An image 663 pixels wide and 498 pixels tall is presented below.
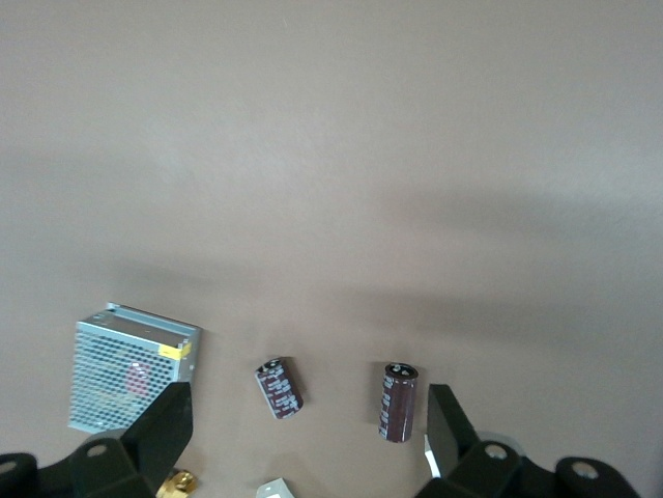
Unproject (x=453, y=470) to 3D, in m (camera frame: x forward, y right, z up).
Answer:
(0.095, 0.028, -0.052)

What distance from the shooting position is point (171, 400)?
0.436 ft

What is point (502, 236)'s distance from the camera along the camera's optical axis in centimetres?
33.5

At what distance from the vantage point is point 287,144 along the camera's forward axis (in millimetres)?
345

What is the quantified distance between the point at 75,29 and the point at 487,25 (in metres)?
0.352

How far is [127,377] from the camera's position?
0.366 metres

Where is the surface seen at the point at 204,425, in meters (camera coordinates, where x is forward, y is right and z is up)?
(0.404, -0.132, -0.174)

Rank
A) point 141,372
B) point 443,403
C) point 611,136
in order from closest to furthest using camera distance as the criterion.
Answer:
point 443,403 → point 611,136 → point 141,372

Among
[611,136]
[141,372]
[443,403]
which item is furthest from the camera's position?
[141,372]

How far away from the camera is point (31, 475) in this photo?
0.098 meters

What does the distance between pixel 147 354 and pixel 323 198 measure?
0.209m

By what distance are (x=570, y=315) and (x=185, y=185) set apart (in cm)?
35.5

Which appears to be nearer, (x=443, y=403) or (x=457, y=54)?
(x=443, y=403)

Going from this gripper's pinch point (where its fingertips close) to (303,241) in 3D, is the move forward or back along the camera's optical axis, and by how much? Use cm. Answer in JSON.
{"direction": "forward", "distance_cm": 19.4}

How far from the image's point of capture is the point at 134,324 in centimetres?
37.3

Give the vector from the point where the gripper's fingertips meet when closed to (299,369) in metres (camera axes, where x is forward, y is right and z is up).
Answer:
(0.215, -0.023, -0.048)

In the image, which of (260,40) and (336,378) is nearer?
(260,40)

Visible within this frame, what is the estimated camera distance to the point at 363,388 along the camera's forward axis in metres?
0.375

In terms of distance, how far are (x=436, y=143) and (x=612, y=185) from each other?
0.143 metres

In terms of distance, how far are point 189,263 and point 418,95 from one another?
25.1 cm

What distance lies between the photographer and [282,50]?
1.091ft

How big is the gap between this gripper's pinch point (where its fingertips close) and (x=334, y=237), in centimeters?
20.4

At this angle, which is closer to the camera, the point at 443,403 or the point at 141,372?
the point at 443,403

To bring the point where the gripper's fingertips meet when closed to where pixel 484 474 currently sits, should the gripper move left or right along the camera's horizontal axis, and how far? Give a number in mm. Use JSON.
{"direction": "right", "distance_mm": 46}

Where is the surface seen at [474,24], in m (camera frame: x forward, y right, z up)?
(0.311, 0.109, 0.178)

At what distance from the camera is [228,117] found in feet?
1.141

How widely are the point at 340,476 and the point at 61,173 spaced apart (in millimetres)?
397
